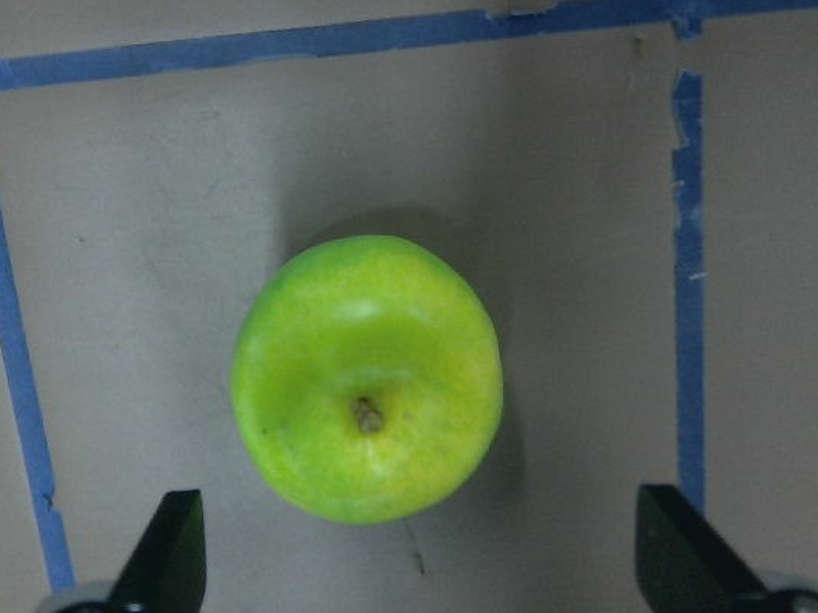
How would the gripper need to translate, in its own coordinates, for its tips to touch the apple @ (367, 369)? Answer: Left 1.1 centimetres, up 2.2 centimetres and forward 3.1 centimetres.
